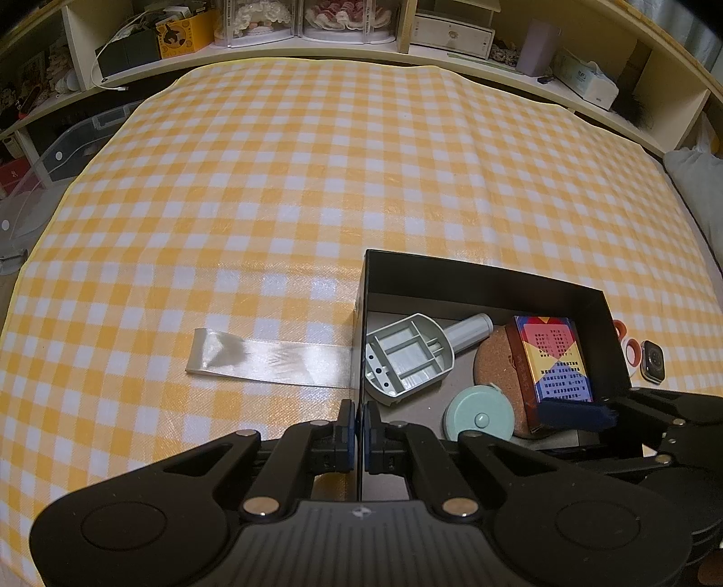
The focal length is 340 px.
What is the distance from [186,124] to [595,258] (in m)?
0.53

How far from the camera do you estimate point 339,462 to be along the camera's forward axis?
0.324 feet

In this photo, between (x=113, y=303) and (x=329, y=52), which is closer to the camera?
(x=113, y=303)

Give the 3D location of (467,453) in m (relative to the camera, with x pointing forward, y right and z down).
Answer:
(0.085, 0.029, 0.034)

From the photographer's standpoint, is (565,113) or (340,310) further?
(565,113)

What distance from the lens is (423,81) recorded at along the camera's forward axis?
1.382 feet

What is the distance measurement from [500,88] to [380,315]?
1.815ft

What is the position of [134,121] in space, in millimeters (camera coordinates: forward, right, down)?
(338, -329, -305)

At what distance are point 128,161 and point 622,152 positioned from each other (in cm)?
82.3

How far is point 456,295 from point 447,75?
0.45 m

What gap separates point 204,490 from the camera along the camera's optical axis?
0.06m

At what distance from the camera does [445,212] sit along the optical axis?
12.40 inches

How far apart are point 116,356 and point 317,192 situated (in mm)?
234

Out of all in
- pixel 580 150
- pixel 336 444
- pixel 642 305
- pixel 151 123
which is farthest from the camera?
pixel 580 150

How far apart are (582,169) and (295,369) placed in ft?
1.63

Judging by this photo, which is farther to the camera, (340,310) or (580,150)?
(580,150)

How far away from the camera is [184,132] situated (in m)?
0.33

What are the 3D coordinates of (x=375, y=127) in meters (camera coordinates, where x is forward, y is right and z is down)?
(0.360, 0.018, -0.247)

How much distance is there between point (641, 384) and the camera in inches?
10.16

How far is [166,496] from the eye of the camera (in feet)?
0.19

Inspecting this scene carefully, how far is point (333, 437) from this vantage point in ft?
0.35

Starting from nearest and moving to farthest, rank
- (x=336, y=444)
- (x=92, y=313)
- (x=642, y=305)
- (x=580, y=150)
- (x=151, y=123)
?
(x=336, y=444) → (x=92, y=313) → (x=642, y=305) → (x=151, y=123) → (x=580, y=150)

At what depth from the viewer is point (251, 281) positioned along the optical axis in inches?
10.17
